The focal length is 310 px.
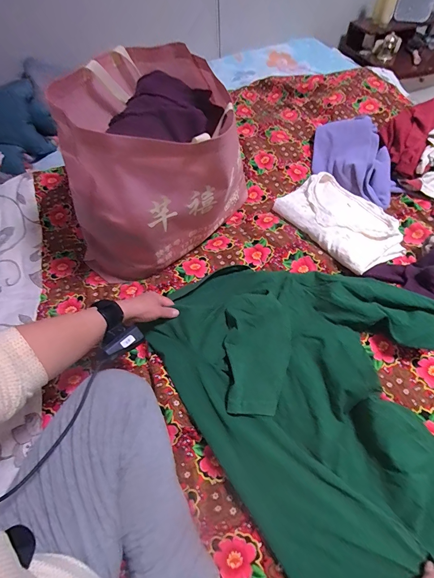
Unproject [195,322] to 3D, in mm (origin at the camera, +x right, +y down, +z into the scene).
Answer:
(-41, 66, 610)

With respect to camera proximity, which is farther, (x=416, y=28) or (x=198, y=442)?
(x=416, y=28)

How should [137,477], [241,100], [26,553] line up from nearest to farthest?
[26,553], [137,477], [241,100]

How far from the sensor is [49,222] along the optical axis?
0.811 m

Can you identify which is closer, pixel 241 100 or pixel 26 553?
pixel 26 553

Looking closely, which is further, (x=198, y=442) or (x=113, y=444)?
(x=198, y=442)

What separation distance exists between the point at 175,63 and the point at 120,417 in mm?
721

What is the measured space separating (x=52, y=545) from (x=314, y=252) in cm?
65.9

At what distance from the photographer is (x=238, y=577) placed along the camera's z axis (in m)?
0.444

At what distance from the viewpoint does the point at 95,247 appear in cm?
71.7

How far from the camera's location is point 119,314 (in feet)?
1.686

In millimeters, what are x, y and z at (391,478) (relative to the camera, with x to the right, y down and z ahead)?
(262, 285, 472)

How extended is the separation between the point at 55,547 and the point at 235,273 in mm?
514

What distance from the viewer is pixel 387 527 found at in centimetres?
43.6

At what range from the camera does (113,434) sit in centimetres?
45.0

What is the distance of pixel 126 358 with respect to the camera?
1.988 ft

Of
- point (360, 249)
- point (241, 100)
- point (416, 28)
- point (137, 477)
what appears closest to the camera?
point (137, 477)

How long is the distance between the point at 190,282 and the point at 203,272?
4.2 cm

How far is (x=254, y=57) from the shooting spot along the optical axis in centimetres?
127.0

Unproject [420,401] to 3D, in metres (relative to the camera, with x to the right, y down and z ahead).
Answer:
(0.363, 0.200, 0.558)

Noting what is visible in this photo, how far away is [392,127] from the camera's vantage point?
80.6 centimetres

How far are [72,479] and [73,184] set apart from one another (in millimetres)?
553

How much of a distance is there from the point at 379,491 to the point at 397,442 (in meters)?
0.077
